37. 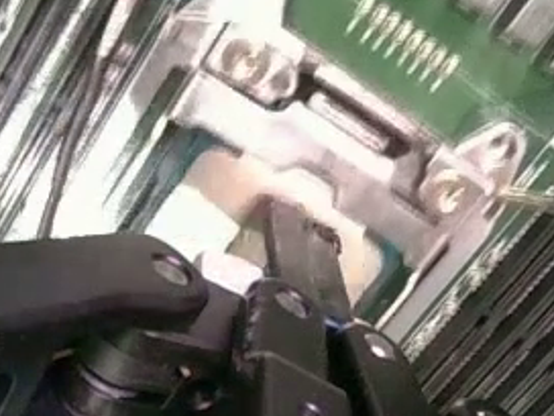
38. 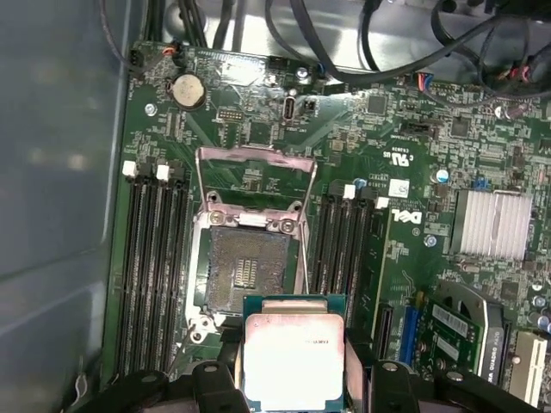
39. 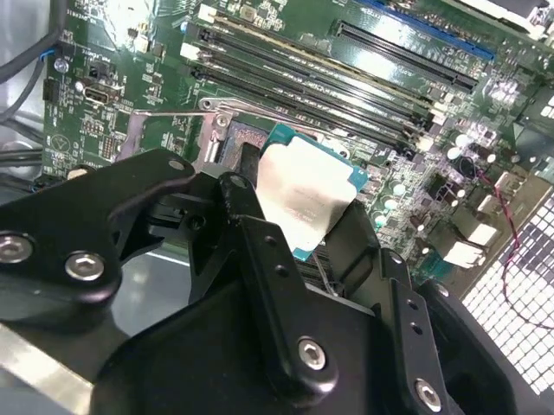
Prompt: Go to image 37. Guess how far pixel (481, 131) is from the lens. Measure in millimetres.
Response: Roughly 161 mm

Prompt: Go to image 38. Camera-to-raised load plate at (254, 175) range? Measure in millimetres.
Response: Roughly 226 mm

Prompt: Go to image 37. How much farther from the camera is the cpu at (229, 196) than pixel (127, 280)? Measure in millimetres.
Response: Roughly 50 mm

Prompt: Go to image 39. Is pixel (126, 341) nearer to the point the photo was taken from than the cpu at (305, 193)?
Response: Yes

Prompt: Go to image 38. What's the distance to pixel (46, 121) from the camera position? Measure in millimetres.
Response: Roughly 150 mm

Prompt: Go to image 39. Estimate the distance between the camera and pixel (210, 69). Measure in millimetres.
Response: Roughly 202 mm

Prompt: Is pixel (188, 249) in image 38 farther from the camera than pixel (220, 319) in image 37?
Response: Yes

